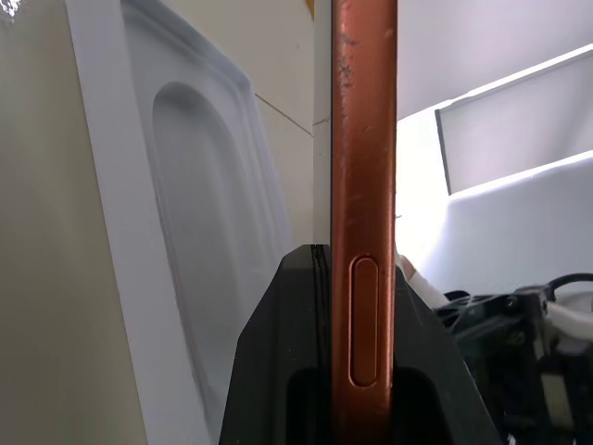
- Figure out whether pixel column 188, row 106 or the flat white insert at column 175, row 278 is nearer the camera.
= flat white insert at column 175, row 278
- What's the depth of pixel column 181, row 26 in this frame in centimeters? Leave out the unit.
= 19.9
- Is pixel column 176, row 95 or pixel column 228, row 90 the nearer one?
= pixel column 176, row 95
- Does the camera see pixel column 265, row 215 at a greater distance than pixel column 116, row 197?
= yes
- For this image, determine the depth of pixel column 210, row 89. Report lengths in centimeters. Leave out the unit.
= 21.0
- If you measured straight from pixel column 210, row 89 to the flat white insert at column 175, row 278 with a ruler, what would you get in centimeters? Leave out the unit.
= 12.5
- Distance from pixel column 265, row 215 to pixel column 188, row 106 in centimeters? Leave out the unit.
= 7.7
